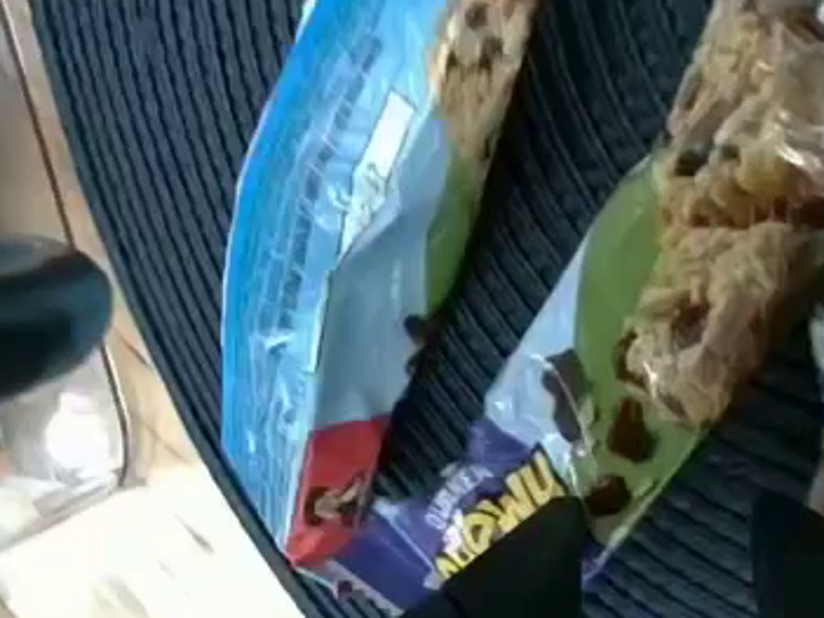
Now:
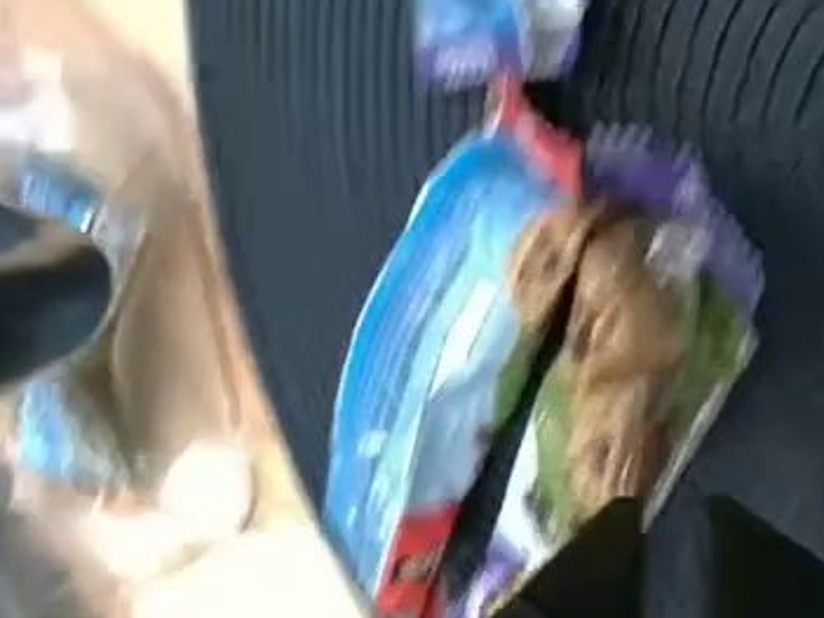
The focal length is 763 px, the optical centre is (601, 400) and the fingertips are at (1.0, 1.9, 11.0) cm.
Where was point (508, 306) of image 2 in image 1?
[433, 121]
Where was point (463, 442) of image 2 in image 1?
[387, 333]
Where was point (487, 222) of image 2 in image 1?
[398, 8]
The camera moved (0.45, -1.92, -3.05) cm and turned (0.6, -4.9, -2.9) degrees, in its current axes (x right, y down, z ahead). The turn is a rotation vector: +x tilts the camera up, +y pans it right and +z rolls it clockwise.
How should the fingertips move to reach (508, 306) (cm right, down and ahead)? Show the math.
Same point in image 1: (433, 121)
Lens distortion: small
Corrected for the turn = (433, 121) rotated by (-0.6, 4.9, 2.9) degrees = (515, 128)
Disparity in y = 128 - 306 = -178 px
Pixels from centre = 128 - 400 = -272 px
Depth = (focal length * move down - pixels from centre * move ahead) / disparity = (763 * (-1.92) - (-272) * (-3.05)) / (-178) = (-1464.96 - 829.6) / (-178) = -2294.56 / (-178) = 12.9 cm
Right of the camera = (x - centre x) * depth / focal length = (508 - 601) * 12.9 / 763 = -1.6 cm
Down from the camera = (y - centre y) * depth / focal length = (306 - 400) * 12.9 / 763 = -1.6 cm
From the fingertips = (right, down, depth) - fingertips = (-1.6, -1.6, 12.9) - (1.0, 1.9, 11.0) = (-2.6, -3.5, 1.9) cm
Between the fingers? no
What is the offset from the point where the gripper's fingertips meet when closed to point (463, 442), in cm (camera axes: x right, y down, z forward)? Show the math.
Same point in image 1: (387, 333)
Lens distortion: small
Corrected for the turn = (387, 333) rotated by (-0.6, 4.9, 2.9) degrees = (459, 333)
Disparity in y = 333 - 442 = -109 px
Pixels from centre = 333 - 400 = -67 px
Depth = (focal length * move down - pixels from centre * move ahead) / disparity = (763 * (-1.92) - (-67) * (-3.05)) / (-109) = (-1464.96 - 204.35) / (-109) = -1669.31 / (-109) = 15.3 cm
Right of the camera = (x - centre x) * depth / focal length = (463 - 601) * 15.3 / 763 = -2.8 cm
Down from the camera = (y - centre y) * depth / focal length = (442 - 400) * 15.3 / 763 = 0.8 cm
From the fingertips = (right, down, depth) - fingertips = (-2.8, 0.8, 15.3) - (1.0, 1.9, 11.0) = (-3.8, -1.1, 4.3) cm
Between the fingers? no
